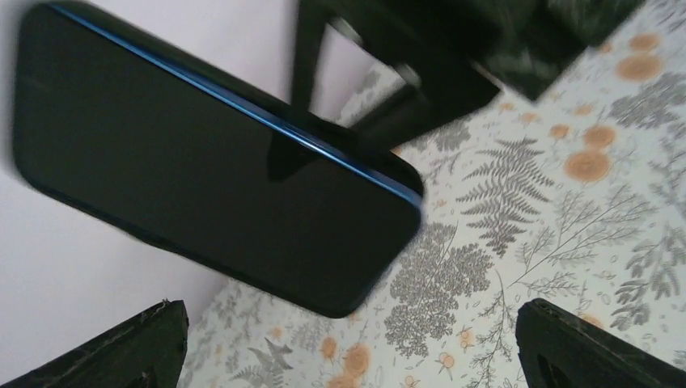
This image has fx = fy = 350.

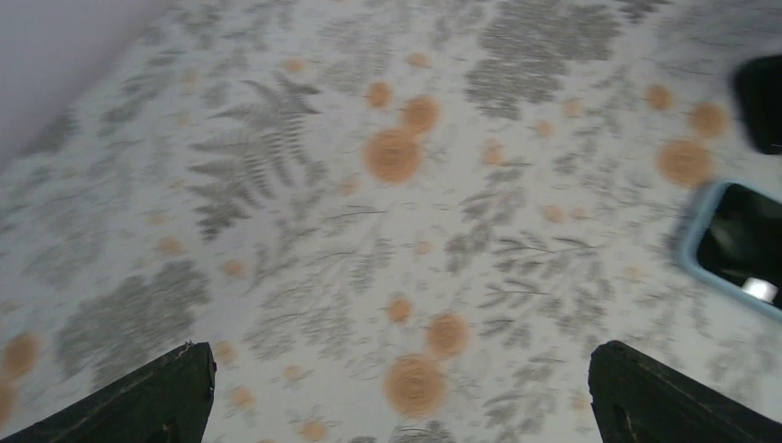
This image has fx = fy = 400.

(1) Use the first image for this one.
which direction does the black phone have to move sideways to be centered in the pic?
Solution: right
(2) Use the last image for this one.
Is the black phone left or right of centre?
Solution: right
